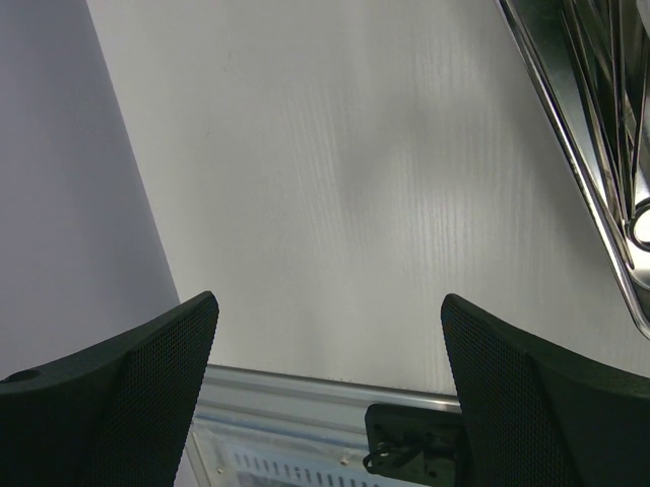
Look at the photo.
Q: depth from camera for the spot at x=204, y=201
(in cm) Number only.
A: 29.9
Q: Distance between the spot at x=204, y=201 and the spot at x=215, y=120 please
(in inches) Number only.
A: 2.5
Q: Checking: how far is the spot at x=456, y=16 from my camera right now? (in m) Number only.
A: 0.197
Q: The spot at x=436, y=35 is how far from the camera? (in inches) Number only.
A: 8.0
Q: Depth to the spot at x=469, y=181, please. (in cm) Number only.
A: 22.5
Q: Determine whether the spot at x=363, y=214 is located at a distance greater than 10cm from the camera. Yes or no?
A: Yes.
